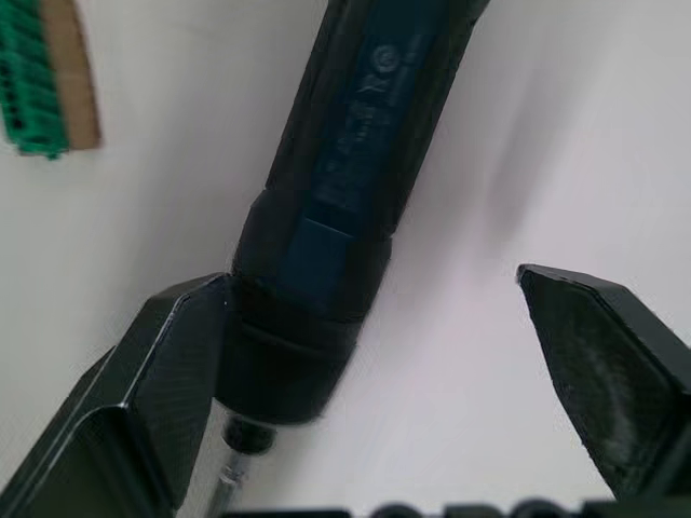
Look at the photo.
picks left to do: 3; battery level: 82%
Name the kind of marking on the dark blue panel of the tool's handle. faint, pale lettering
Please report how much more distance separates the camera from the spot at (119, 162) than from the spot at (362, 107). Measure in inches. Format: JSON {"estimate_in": 1.1}
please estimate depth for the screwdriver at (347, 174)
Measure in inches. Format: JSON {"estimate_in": 3.7}
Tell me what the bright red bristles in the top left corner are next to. The bristly-looking piece in the top left corner is green, not red, and it is next to a brown strip.
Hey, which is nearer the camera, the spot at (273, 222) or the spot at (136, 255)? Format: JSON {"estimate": "spot at (273, 222)"}
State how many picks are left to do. 3 picks
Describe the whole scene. A dark tool shaped like a screwdriver, with a thick handle and a thin metal shaft, lies diagonally on a pale surface. Black gripper jaws reach in from the lower left and the right. Part of a green and brown object shows in the top left corner.
